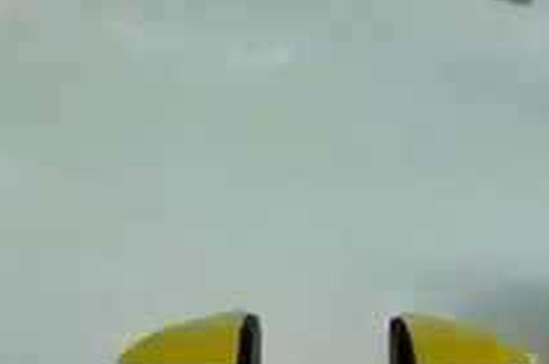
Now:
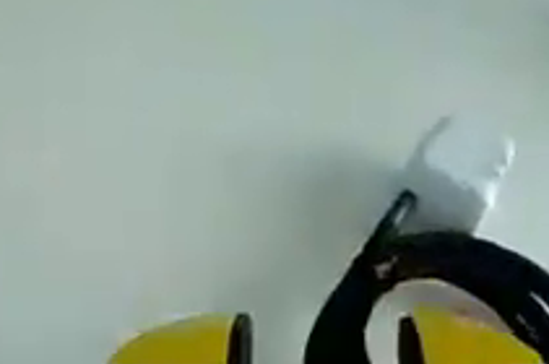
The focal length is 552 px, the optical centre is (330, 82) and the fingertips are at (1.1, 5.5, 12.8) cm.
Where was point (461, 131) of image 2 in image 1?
out of view
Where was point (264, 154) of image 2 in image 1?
[389, 271]
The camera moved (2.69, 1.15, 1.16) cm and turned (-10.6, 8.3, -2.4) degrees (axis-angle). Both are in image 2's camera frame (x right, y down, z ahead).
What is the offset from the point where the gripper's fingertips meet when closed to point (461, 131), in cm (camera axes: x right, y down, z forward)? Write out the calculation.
Match in image 1: out of view, so can't triangulate
Estimated depth ~ 20.7 cm
Right of the camera = (x - centre x) * depth / focal length = (461 - 330) * 20.7 / 552 = 4.9 cm
Down from the camera = (y - centre y) * depth / focal length = (131 - 82) * 20.7 / 552 = 1.8 cm
Offset = (right, down, depth) - fingertips = (4.9, 1.8, 20.7) - (1.1, 5.5, 12.8) = (3.8, -3.7, 7.9) cm
Between the fingers? no
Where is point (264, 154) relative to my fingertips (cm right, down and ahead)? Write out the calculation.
Match in image 1: (389, 271)
Lens distortion: too large to triangulate
Estimated depth ~ 25.5 cm
Right of the camera = (x - centre x) * depth / focal length = (264 - 330) * 25.5 / 552 = -3.0 cm
Down from the camera = (y - centre y) * depth / focal length = (154 - 82) * 25.5 / 552 = 3.3 cm
Offset = (right, down, depth) - fingertips = (-3.0, 3.3, 25.5) - (1.1, 5.5, 12.8) = (-4.1, -2.2, 12.7) cm
Between the fingers? no
